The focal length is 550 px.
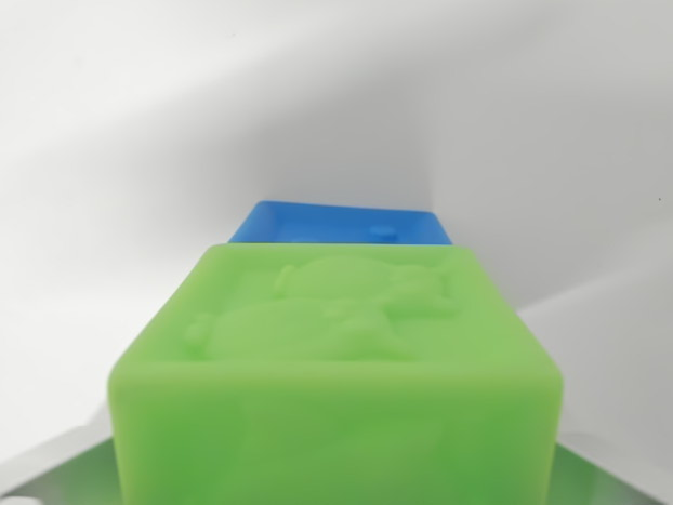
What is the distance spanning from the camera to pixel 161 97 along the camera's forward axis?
152mm

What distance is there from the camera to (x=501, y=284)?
168mm

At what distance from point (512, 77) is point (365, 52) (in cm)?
4.1

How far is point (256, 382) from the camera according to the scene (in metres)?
0.071

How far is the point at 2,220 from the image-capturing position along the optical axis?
0.537 feet

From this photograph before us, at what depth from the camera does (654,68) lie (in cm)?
14.9

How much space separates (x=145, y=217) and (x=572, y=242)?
12.7 cm

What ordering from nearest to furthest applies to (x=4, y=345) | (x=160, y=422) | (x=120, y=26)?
(x=160, y=422) < (x=120, y=26) < (x=4, y=345)

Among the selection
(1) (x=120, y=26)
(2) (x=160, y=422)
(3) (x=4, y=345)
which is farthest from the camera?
(3) (x=4, y=345)

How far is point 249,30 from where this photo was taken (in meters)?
0.147

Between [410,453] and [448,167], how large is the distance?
0.100 metres

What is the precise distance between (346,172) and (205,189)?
4.2 centimetres

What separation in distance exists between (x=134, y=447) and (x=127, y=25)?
4.56 inches

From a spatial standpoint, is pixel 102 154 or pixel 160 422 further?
pixel 102 154

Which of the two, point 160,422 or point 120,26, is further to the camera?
point 120,26

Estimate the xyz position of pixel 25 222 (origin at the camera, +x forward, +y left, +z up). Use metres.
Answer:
(0.164, 0.091, 0.009)

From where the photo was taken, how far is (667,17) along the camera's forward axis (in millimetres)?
145

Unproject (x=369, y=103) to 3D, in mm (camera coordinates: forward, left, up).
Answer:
(152, -9, 41)

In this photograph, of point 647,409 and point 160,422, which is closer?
point 160,422

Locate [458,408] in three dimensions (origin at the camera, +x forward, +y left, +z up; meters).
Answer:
(0.073, -0.016, -0.021)

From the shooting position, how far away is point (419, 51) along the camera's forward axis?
0.485 ft

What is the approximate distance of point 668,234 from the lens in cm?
16.3
